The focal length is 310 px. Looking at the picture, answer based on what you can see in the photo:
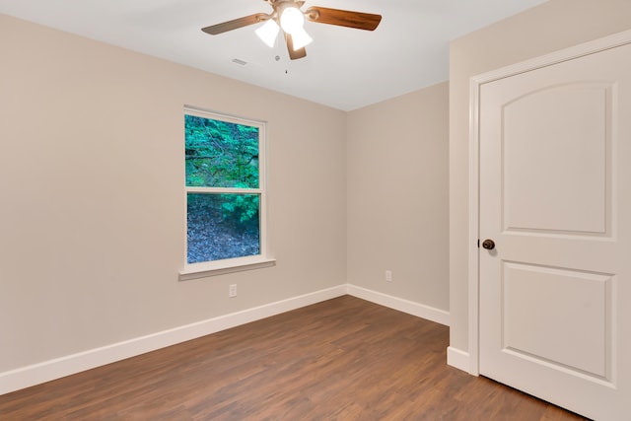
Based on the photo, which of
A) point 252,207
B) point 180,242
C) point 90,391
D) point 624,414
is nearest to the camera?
point 624,414

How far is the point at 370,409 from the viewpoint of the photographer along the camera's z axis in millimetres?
1873

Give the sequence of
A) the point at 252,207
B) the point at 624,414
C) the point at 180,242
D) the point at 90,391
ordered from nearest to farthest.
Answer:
the point at 624,414 → the point at 90,391 → the point at 180,242 → the point at 252,207

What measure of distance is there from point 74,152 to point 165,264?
1.09m

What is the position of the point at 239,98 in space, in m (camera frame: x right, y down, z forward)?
(-0.77, -1.13, 3.13)

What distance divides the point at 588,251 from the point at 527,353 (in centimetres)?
75

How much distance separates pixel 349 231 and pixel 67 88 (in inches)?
125

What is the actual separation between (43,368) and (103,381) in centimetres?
40

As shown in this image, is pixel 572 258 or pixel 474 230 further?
pixel 474 230

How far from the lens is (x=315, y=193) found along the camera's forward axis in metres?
3.81

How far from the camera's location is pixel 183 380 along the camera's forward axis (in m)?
2.19

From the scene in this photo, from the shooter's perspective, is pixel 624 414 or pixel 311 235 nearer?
pixel 624 414

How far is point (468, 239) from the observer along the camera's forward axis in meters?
2.27

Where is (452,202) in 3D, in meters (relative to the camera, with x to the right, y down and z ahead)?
(1.05, -0.06, 2.38)

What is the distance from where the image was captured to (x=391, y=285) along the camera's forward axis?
3.65 meters

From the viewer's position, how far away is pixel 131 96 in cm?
251

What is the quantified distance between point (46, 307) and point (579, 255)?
136 inches

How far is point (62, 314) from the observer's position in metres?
2.23

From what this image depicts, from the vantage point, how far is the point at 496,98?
6.91ft

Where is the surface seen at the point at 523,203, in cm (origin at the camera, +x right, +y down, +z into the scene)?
(134, -4, 201)

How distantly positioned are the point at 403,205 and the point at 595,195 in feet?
6.10

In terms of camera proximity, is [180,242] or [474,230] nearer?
[474,230]

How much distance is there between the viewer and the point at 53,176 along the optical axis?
7.22 ft
